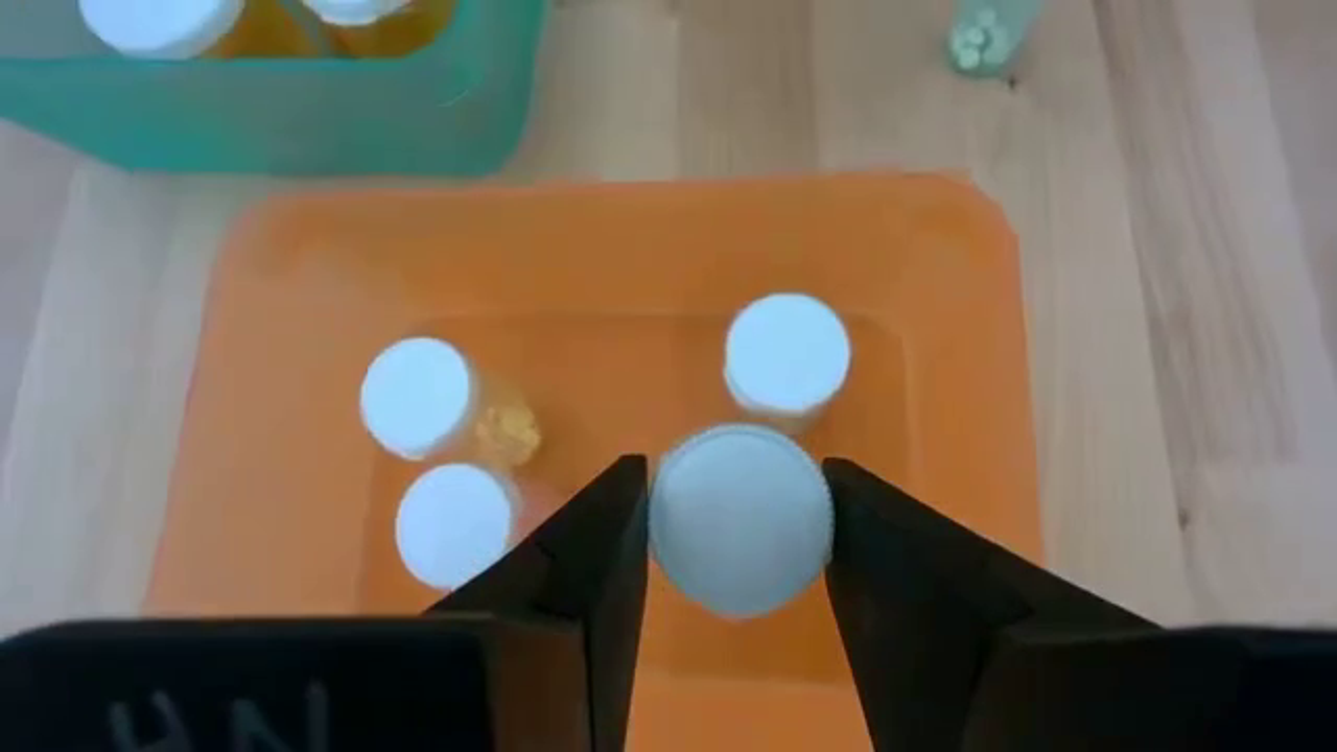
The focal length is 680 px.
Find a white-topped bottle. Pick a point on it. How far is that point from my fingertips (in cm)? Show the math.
Where the fingertips would meet: at (736, 501), depth ≈ 11.0 cm
White-topped bottle: at (740, 494), depth ≈ 9.6 cm
Forward = object depth - fingertip depth = 9.6 - 11.0 = -1.4 cm
Right of the fingertips ≈ -0.1 cm
Down from the fingertips ≈ -0.3 cm
Distance = √(forward² + right² + down²) = √((-1.4)² + (-0.1)² + (-0.3)²) = 1.4 cm
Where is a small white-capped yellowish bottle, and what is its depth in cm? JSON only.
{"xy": [247, 38], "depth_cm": 19.4}
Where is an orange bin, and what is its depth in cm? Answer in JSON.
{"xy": [581, 280], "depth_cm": 19.9}
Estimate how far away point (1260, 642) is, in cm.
3.5
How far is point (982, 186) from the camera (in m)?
0.217
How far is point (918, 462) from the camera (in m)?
0.197
